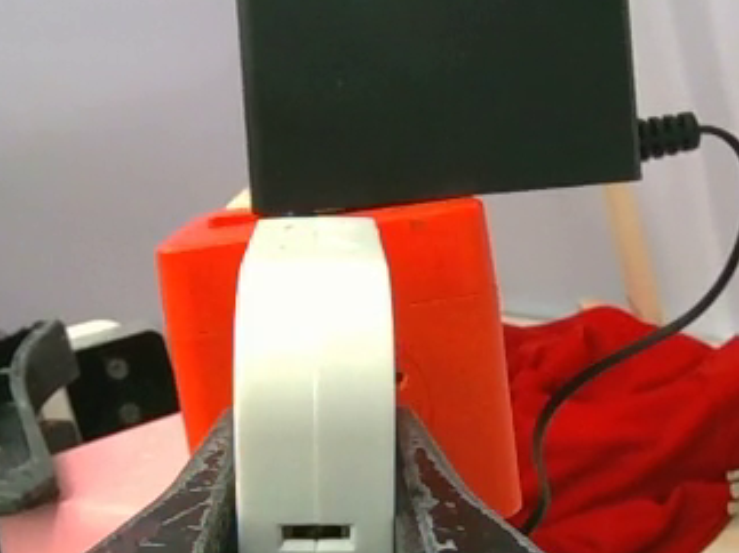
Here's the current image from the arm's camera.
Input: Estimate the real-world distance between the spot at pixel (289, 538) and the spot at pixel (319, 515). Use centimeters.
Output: 0.5
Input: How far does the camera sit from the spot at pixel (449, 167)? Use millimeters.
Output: 180
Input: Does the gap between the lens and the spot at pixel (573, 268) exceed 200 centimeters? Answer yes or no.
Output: no
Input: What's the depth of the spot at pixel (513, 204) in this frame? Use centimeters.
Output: 85.0
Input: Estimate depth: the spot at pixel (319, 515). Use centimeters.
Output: 10.4
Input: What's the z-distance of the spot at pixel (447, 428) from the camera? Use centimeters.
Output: 17.7
